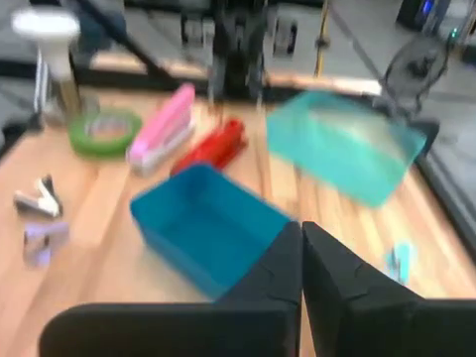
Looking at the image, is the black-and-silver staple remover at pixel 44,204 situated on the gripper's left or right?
Left, as far as I can tell.
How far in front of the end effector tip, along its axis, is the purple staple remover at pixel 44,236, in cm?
Close to 23.6 centimetres.
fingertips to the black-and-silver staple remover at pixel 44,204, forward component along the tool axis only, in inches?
The black-and-silver staple remover at pixel 44,204 is 11.5 inches ahead.
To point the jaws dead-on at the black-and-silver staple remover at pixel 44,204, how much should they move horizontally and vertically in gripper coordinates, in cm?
To line the gripper up with the black-and-silver staple remover at pixel 44,204 in its own frame, it should move 31.7 centimetres left and 12.5 centimetres down.
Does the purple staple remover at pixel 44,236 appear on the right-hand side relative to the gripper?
No
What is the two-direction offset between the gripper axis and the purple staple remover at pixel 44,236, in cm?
To center the purple staple remover at pixel 44,236 on the tool axis, the gripper moves 28.4 centimetres left and 14.1 centimetres down.
